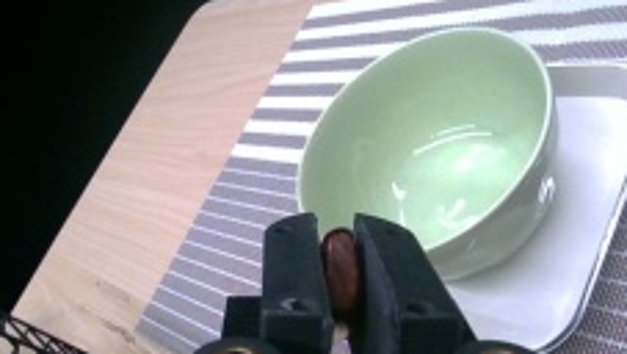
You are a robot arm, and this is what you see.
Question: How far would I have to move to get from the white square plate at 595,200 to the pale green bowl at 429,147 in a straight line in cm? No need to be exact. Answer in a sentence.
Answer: The segment joining the white square plate at 595,200 and the pale green bowl at 429,147 has a length of 9 centimeters.

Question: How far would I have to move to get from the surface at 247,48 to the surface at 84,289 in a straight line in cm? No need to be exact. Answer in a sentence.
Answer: The segment joining the surface at 247,48 and the surface at 84,289 has a length of 26 centimeters.

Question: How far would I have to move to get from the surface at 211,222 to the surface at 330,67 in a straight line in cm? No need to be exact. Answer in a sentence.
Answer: The segment joining the surface at 211,222 and the surface at 330,67 has a length of 15 centimeters.

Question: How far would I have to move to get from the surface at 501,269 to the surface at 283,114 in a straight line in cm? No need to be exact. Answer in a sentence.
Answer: The segment joining the surface at 501,269 and the surface at 283,114 has a length of 23 centimeters.

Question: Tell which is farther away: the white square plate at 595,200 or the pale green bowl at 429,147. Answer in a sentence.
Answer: Of the pair the white square plate at 595,200 and the pale green bowl at 429,147, the one farther out is the pale green bowl.

